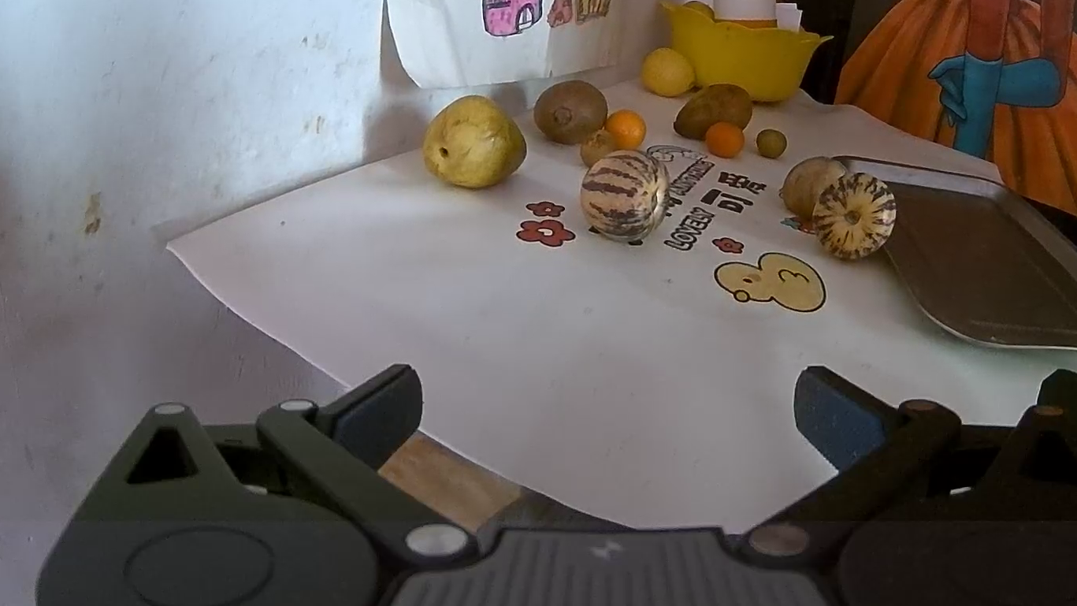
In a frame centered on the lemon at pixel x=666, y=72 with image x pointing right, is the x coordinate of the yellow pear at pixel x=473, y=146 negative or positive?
Negative.
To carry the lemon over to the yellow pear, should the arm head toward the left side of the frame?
Yes.
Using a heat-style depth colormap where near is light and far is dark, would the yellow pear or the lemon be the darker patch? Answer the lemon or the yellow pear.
The lemon.
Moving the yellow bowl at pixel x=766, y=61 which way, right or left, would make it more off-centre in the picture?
Right.
